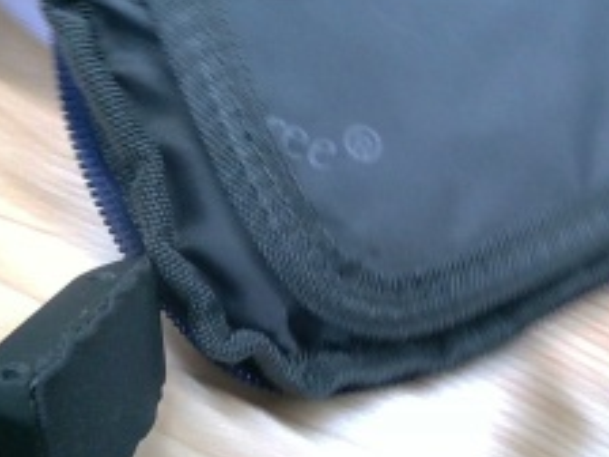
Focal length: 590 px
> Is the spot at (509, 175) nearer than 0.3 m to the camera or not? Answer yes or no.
yes
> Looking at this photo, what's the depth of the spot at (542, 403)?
about 0.109 m
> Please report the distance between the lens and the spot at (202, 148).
about 0.110 m
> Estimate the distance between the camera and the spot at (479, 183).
about 0.118 m
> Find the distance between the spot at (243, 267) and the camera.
about 0.109 m
